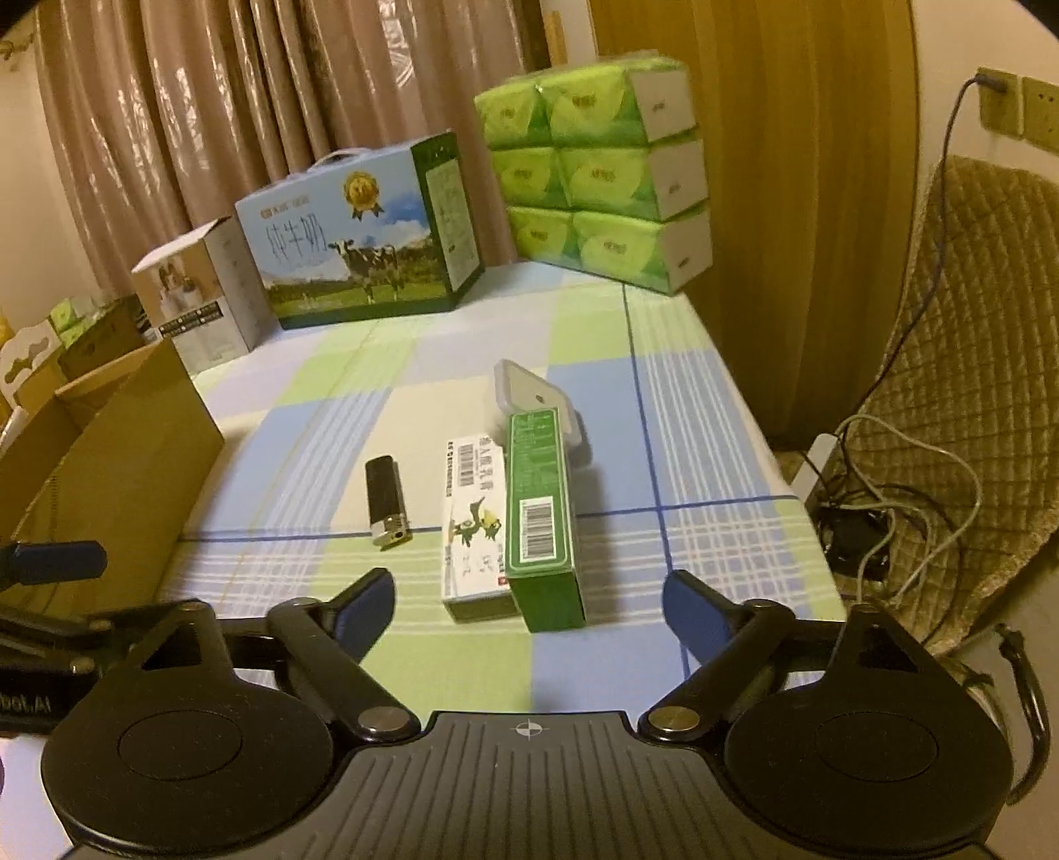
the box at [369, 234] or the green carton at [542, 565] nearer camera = green carton
